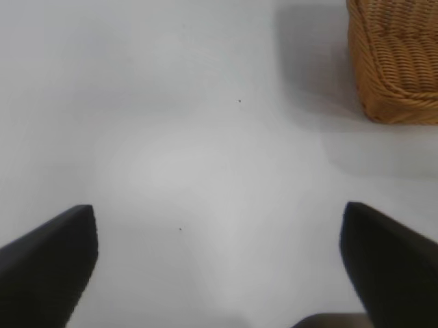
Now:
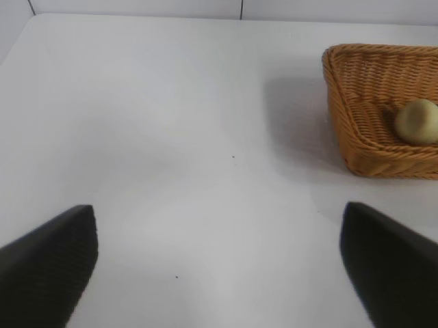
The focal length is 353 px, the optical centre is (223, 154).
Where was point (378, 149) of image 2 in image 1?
[403, 97]
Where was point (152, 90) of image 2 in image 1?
[148, 19]
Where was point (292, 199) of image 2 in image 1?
[302, 147]
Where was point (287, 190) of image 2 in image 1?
[297, 138]
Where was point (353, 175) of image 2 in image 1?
[370, 122]
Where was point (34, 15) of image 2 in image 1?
out of view
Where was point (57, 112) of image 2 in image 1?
[42, 45]
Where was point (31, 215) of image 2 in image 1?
[22, 163]
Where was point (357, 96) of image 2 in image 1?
[382, 28]
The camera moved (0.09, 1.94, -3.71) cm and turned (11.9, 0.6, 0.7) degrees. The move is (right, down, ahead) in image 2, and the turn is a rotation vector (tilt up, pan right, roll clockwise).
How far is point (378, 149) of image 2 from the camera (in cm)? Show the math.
Match in image 1: (403, 97)
Lens distortion: small
Without the rotation = (403, 97) rotated by (-11.9, -0.6, -0.7) degrees = (396, 169)
Disparity in y = 169 - 149 = 20 px
Pixels from centre = 169 - 154 = 15 px
Depth = (focal length × move down - pixels from centre × move ahead) / disparity = (353 × 1.94 - 15 × (-3.71)) / 20 = (684.82 - (-55.65)) / 20 = 740.47 / 20 = 37.0 cm
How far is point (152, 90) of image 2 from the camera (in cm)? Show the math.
Match in image 1: (148, 19)
Lens distortion: small
Without the rotation = (148, 19) rotated by (-11.9, -0.6, -0.7) degrees = (147, 99)
Disparity in y = 99 - 90 = 9 px, too small to triangulate
Estimated depth ≈ 53.4 cm
